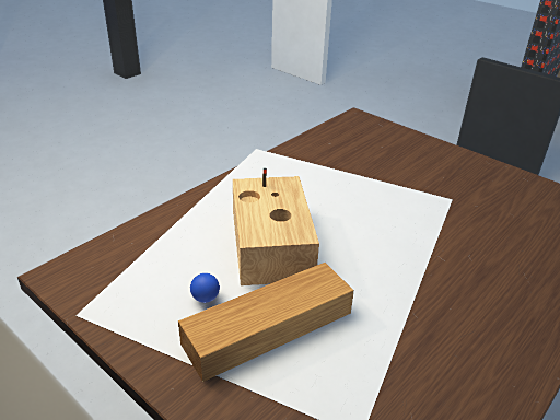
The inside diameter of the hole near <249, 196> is 1.4in.
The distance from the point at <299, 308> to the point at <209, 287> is 5.3in.
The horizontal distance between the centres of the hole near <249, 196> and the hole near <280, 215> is 2.8in.
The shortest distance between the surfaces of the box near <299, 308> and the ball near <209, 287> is 1.6in.
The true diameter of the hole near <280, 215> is 1.4in.
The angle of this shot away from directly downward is 55 degrees.
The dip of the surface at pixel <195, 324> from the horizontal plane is 0 degrees.
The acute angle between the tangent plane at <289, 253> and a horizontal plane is 90 degrees.
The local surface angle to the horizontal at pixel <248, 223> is 0 degrees.
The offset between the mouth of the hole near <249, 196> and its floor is 0.5in.
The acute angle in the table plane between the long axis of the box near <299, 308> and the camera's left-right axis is 32 degrees.
